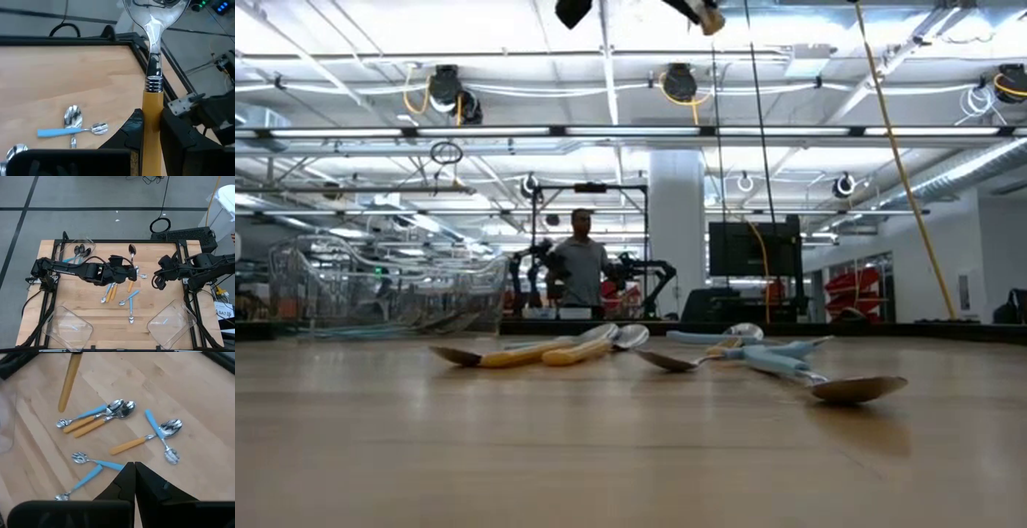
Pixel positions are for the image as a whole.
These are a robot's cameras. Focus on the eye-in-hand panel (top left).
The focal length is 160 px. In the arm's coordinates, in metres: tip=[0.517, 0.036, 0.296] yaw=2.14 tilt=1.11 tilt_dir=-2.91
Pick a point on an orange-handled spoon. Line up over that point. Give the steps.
Orange-handled spoon: pixel (152, 73)
Going straight down, the gripper lands at: (147, 116)
Gap right in the image ≈ -0.014 m (measured in the arm's xy plane; from this camera angle, the point appears right of the landing spot)
Gap up in the image ≈ 0.014 m
Image right, in the arm's axes = (cos(yaw), sin(yaw)) = (cos(2.14), sin(2.14)) = (-0.539, 0.842)
Image up, in the arm's axes = (-sin(yaw), cos(yaw)) = (-0.842, -0.539)
Move = gap right × image right + gap up × image up = -0.014 × (-0.539, 0.842) + 0.014 × (-0.842, -0.539) = (-0.004, -0.019) m
Target = tip + move = (0.517, 0.036) + (-0.004, -0.019) = (0.513, 0.017) m
Length of the move = √((-0.004)² + (-0.019)²) = 0.019 m
Lined up already (within 0.02 m)? 0.019 < 0.02, so yes
